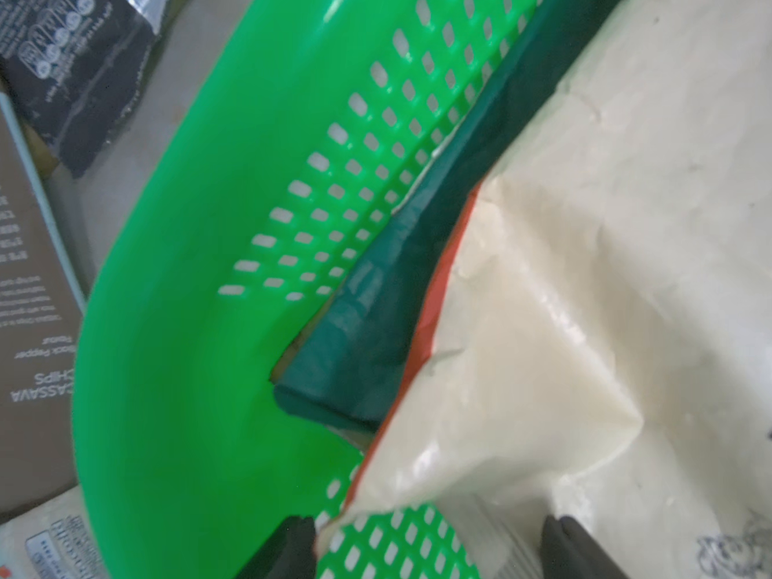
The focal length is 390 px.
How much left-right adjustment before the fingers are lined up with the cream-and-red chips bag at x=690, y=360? Best guess: 5.2 cm right.
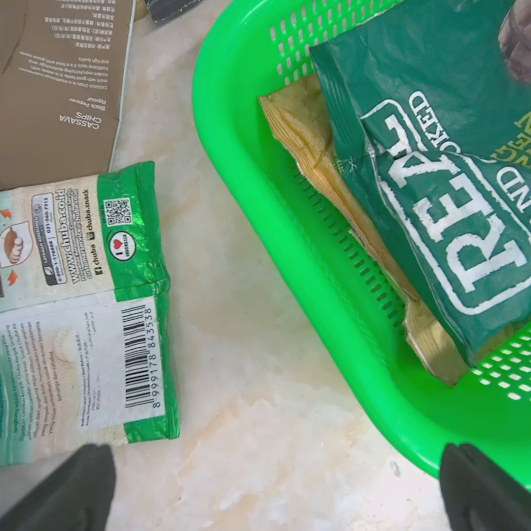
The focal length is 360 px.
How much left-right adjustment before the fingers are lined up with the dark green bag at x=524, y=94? Best guess: 15.9 cm right.
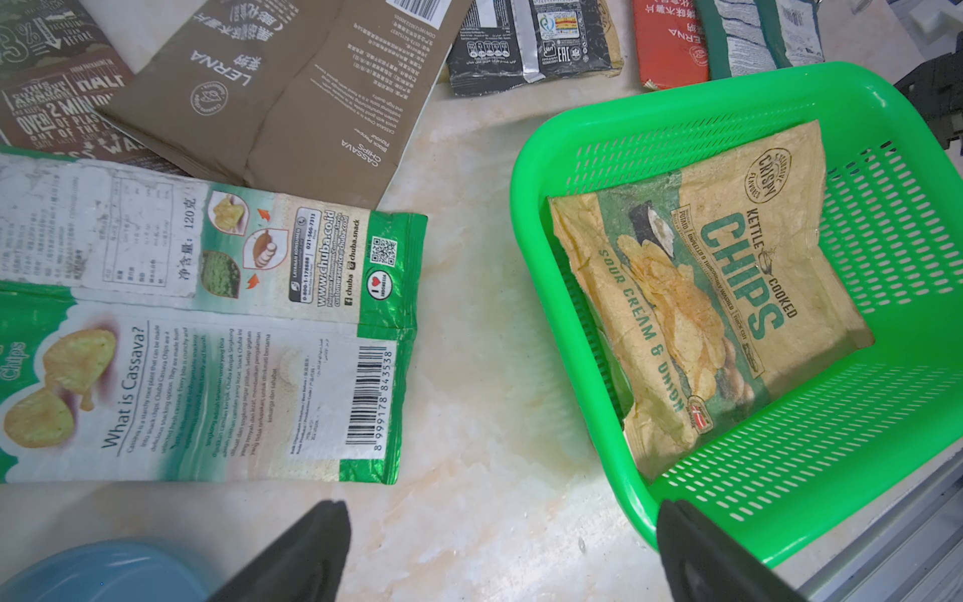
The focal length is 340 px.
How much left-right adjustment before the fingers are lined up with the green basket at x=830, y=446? Best guess: 22.7 cm right.
